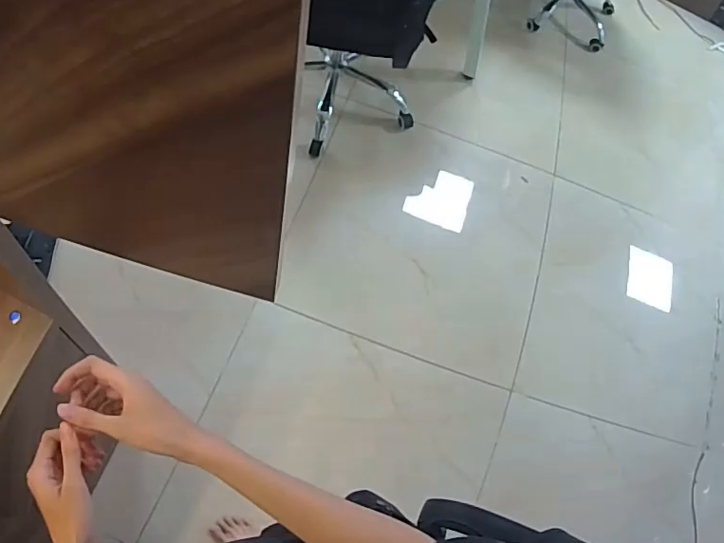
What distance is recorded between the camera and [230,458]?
47.8cm

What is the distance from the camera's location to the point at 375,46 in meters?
1.397

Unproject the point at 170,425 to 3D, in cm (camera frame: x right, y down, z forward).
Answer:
(-16.3, 14.0, 48.4)

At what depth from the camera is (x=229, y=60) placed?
0.654ft

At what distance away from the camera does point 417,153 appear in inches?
79.51

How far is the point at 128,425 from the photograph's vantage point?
0.474m

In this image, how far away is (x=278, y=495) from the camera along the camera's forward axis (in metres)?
0.473

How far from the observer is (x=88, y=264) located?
159.3cm

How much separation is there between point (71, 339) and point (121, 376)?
0.456 metres

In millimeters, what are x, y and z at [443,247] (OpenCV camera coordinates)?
(268, -74, 1906)

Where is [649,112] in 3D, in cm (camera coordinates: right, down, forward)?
(128.7, -61.6, 225.4)

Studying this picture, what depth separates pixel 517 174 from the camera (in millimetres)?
2057

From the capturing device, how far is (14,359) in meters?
0.764
